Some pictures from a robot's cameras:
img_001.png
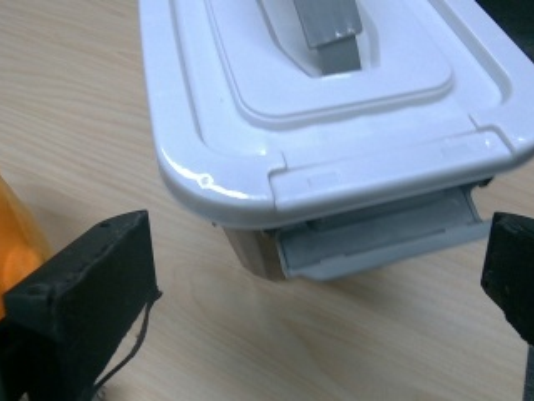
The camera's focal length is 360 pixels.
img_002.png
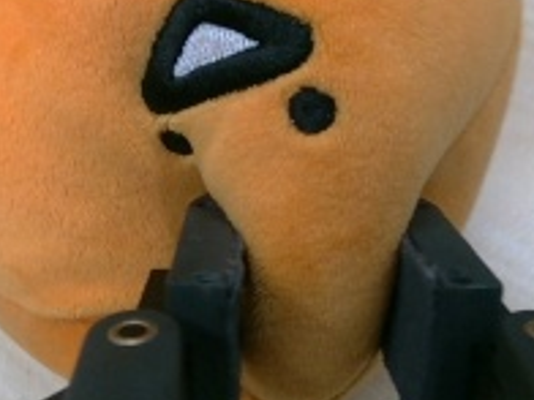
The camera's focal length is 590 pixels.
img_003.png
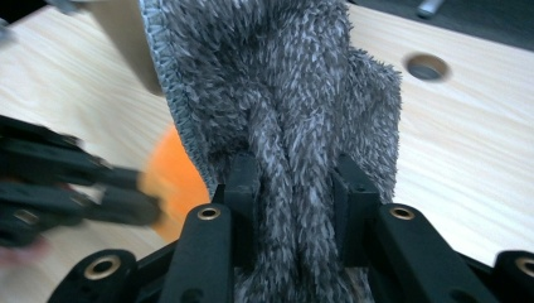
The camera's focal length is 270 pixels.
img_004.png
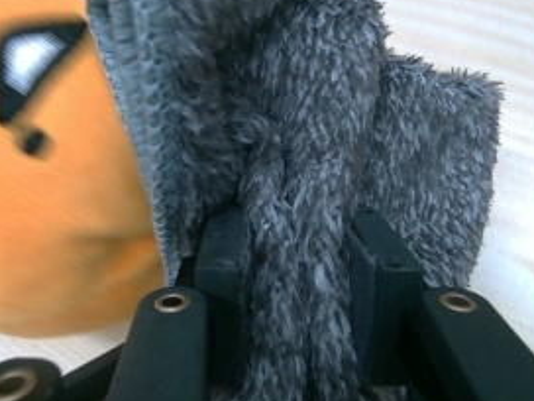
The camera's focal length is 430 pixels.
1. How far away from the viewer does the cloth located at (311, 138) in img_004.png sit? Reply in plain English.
The cloth located at (311, 138) in img_004.png sits about 94 millimeters away.
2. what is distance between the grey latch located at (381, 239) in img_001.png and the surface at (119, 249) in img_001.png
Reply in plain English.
Approximately 102 millimeters.
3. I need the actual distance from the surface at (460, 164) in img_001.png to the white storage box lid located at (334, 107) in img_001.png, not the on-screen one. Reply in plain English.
About 52 millimeters, straight-line.
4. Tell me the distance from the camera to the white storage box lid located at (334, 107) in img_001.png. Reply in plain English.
The camera is 145 millimeters from the white storage box lid located at (334, 107) in img_001.png.
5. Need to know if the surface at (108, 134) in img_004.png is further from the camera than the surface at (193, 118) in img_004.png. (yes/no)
Yes.
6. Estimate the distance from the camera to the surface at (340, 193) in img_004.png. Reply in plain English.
It's 92 millimeters away.
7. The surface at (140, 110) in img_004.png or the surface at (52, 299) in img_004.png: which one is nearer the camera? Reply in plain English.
That would be the surface at (140, 110) in img_004.png.
